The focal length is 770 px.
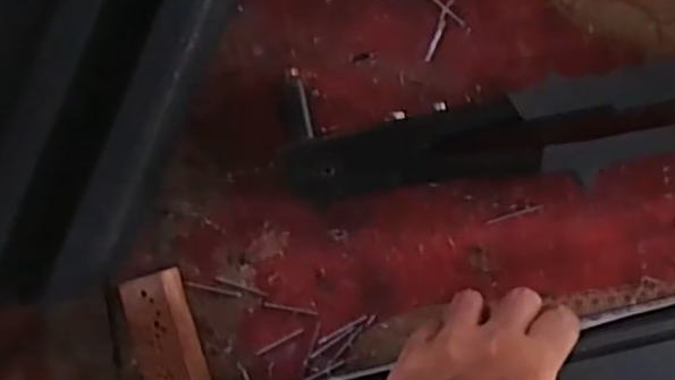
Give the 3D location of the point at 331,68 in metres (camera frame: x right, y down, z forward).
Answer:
(-0.004, -0.077, 0.491)

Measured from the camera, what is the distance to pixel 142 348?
472 mm

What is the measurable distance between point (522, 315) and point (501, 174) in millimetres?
95

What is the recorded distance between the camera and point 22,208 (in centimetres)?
47.6

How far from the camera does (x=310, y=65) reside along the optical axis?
49.0cm

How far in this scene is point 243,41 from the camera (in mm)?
492

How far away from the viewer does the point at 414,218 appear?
486 mm

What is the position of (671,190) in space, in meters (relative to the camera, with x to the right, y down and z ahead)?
(0.207, 0.000, 0.475)

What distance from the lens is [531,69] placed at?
481 mm

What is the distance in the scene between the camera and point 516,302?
434 mm

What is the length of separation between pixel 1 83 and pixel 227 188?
147 millimetres

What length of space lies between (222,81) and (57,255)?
147 millimetres

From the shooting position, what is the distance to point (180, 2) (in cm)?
48.3

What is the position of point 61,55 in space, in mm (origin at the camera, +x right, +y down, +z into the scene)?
(-165, -81, 470)

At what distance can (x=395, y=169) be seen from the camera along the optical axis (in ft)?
1.545

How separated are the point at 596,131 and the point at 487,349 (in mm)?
156

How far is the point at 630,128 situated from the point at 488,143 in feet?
0.280

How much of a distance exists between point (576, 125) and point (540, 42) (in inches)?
2.32
